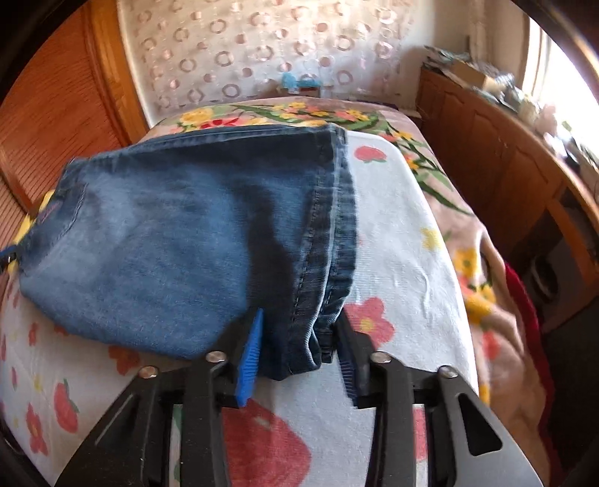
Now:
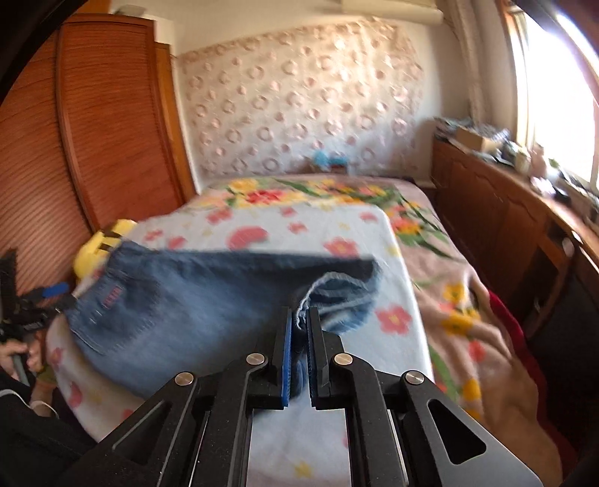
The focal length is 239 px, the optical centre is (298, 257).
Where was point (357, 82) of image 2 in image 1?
[336, 2]
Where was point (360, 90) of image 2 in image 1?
[338, 9]
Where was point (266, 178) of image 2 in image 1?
[224, 106]
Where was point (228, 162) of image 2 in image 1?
[183, 94]
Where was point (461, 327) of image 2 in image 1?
[475, 313]
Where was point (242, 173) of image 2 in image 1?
[198, 103]
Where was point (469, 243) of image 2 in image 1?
[460, 183]
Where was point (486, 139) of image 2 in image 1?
[488, 77]
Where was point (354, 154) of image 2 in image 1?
[328, 77]
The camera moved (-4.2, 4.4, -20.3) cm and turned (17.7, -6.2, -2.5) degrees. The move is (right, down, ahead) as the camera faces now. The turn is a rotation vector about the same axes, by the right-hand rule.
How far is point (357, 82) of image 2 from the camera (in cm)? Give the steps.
In image 1: (336, 2)
Lens distortion: too large to triangulate
Estimated depth ~ 162.0 cm
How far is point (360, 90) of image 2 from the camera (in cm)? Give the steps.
In image 1: (338, 9)
Lens distortion: too large to triangulate
Estimated depth ~ 167.0 cm
